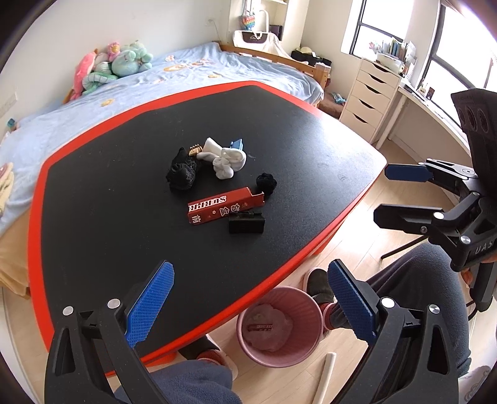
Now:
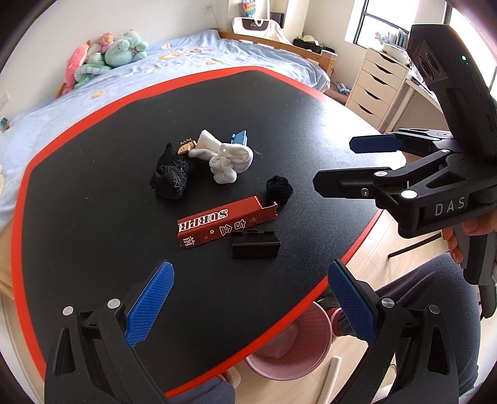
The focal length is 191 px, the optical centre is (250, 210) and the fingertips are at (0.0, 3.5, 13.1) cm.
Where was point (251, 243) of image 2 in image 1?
[243, 219]
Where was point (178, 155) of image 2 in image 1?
[188, 157]
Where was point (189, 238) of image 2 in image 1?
[196, 217]
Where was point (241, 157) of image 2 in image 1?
[237, 158]
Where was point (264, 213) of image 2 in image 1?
[254, 200]
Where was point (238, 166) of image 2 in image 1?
[234, 165]
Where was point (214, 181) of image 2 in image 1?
[216, 177]
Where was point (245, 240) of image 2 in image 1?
[239, 218]
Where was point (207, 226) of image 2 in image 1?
[211, 207]
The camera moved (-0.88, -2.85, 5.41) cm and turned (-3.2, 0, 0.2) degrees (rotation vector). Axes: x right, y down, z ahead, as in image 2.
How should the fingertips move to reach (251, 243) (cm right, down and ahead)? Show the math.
Match in image 1: (243, 219)
Lens distortion: small
Corrected for the turn = (243, 219) rotated by (3.2, 0, -0.2) degrees = (243, 208)
Parallax in y = 208 - 243 = -35 px
Pixels from centre = 208 - 210 = -2 px
Depth = (focal length * move down - pixels from centre * move ahead) / parallax = (191 * (-2.85) - (-2) * 5.41) / (-35) = (-544.35 - (-10.82)) / (-35) = -533.53 / (-35) = 15.2 cm
Right of the camera = (x - centre x) * depth / focal length = (251 - 250) * 15.2 / 191 = 0.1 cm
Down from the camera = (y - centre y) * depth / focal length = (243 - 210) * 15.2 / 191 = 2.6 cm
From the fingertips = (right, down, depth) - fingertips = (0.1, 2.6, 15.2) - (0.0, 3.5, 13.1) = (0.1, -0.9, 2.1) cm
Between the fingers? no
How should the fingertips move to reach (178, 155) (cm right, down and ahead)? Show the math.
Match in image 1: (188, 157)
Lens distortion: small
Corrected for the turn = (188, 157) rotated by (3.2, 0, -0.2) degrees = (187, 146)
Parallax in x = 187 - 178 = 9 px, too small to triangulate
Depth ~ 17.9 cm
Right of the camera ~ -7.4 cm
Down from the camera ~ -5.5 cm
From the fingertips = (right, down, depth) - fingertips = (-7.4, -5.5, 17.9) - (0.0, 3.5, 13.1) = (-7.4, -9.0, 4.8) cm
Between the fingers? no
